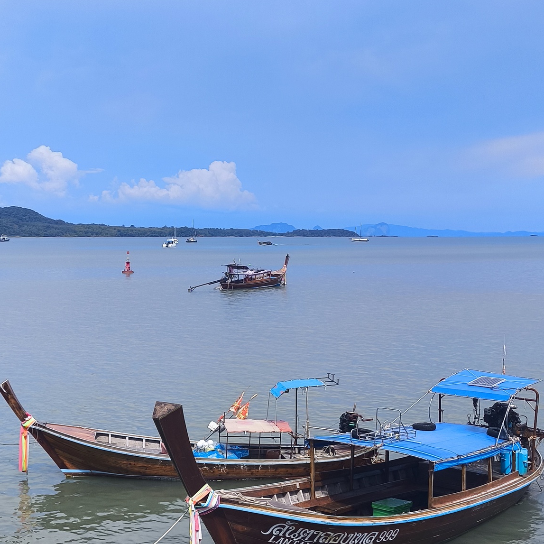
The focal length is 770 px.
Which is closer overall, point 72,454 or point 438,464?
point 438,464

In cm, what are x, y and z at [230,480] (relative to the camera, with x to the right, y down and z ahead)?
(-116, 587, 2101)

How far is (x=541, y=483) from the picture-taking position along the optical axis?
22390mm

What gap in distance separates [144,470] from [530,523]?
1029 cm

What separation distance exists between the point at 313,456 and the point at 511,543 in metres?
6.18

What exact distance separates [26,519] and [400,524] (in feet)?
30.3

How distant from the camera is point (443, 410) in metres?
29.1

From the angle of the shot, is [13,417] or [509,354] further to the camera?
[509,354]

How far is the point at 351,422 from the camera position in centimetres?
2078

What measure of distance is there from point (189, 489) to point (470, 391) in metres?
10.2

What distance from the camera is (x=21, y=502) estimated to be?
63.6ft

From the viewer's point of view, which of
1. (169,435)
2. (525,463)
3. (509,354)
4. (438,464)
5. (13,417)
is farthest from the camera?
(509,354)

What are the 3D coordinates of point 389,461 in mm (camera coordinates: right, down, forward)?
(3075, 4992, 20002)

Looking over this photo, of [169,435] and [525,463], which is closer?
[169,435]

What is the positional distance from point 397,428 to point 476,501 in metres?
2.47

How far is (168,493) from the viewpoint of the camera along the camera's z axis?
67.6 feet

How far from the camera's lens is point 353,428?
61.2 feet

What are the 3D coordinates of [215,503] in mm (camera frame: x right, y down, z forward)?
(-1000, 4111, 13206)

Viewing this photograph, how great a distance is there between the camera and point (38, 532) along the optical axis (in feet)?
57.5

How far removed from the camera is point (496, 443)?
19.0 metres

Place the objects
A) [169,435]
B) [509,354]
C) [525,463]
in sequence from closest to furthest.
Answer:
[169,435] → [525,463] → [509,354]

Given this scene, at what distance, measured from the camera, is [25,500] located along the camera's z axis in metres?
19.5

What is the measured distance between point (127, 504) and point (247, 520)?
687 cm
